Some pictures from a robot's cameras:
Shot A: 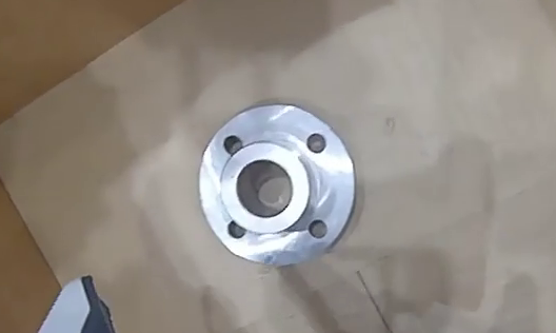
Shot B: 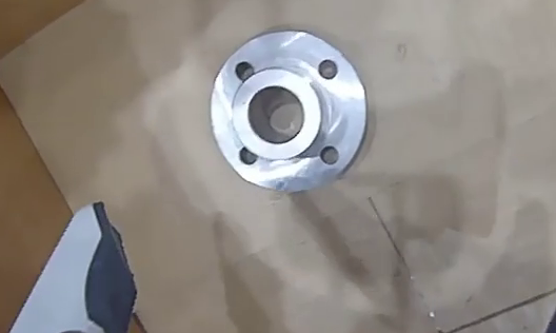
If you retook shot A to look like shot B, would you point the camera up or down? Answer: down
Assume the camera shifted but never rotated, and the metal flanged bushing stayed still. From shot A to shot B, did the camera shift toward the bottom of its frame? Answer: yes
